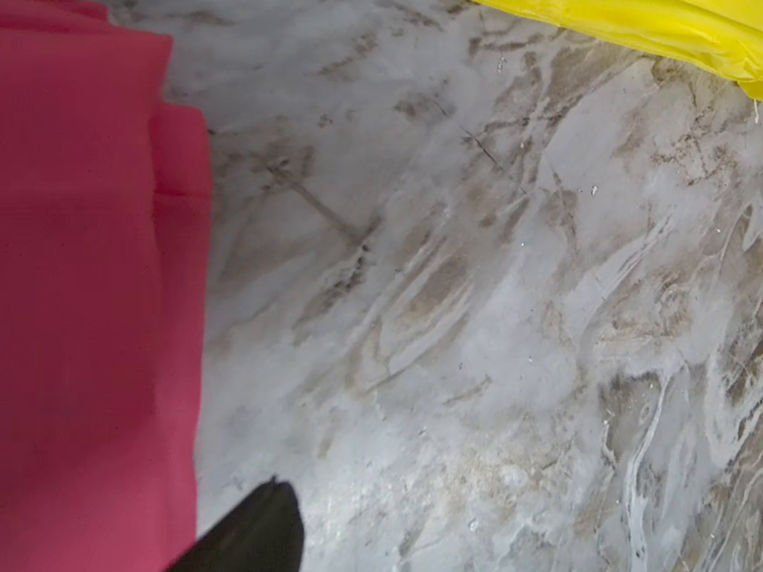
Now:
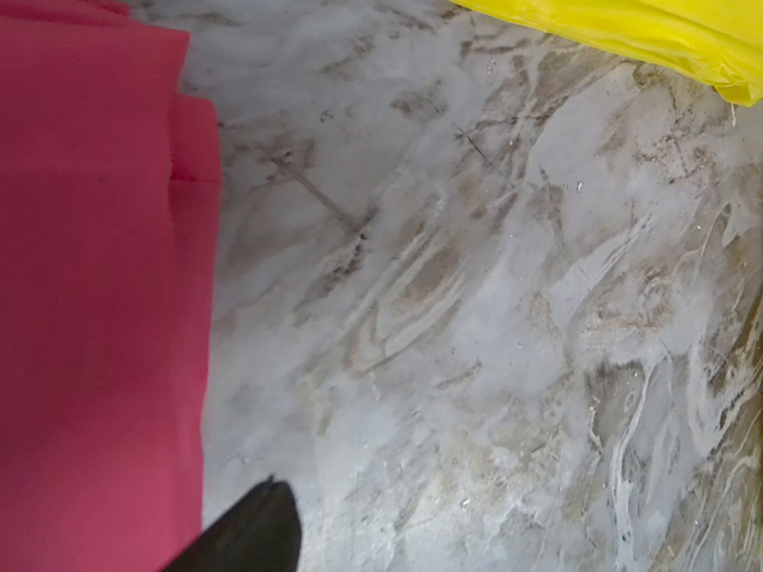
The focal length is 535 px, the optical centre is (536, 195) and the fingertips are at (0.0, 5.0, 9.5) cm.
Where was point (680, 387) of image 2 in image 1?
[698, 398]
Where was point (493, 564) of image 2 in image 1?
out of view
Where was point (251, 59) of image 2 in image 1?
[244, 60]
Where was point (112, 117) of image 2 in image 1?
[86, 133]
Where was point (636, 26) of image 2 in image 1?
[655, 19]
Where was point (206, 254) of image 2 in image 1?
[196, 272]
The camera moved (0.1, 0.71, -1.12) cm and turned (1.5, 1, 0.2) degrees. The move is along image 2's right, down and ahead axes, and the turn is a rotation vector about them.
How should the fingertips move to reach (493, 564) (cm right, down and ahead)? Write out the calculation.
Same point in image 1: out of view, so can't triangulate
Depth by eye ≈ 19.5 cm
Right of the camera ≈ -1.6 cm
Down from the camera ≈ 12.6 cm
From the fingertips = (right, down, depth) − fingertips = (-1.6, 12.6, 19.5) − (0.0, 5.0, 9.5) = (-1.6, 7.6, 10.0) cm
Would closing now pinch that exact spot? no
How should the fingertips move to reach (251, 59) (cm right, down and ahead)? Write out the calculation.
Same point in image 1: (244, 60)
Lens distortion: small
Without the rotation = (244, 60) rotated by (-1.5, -1, -0.2) degrees = (233, 75)
Parallax in x = 233 − 251 = -18 px
Pixels from centre = 233 − 536 = -303 px
Depth = (focal length × move right − pixels from centre × move ahead) / parallax = (535 × 0.1 − (-303) × (-1.12)) / (-18) = (53.5 − 339.36) / (-18) = -285.86 / (-18) = 15.9 cm
Right of the camera ≈ -8.5 cm
Down from the camera ≈ -3.8 cm
From the fingertips = (right, down, depth) − fingertips = (-8.5, -3.8, 15.9) − (0.0, 5.0, 9.5) = (-8.5, -8.8, 6.4) cm
Would closing now pinch that exact spot? no
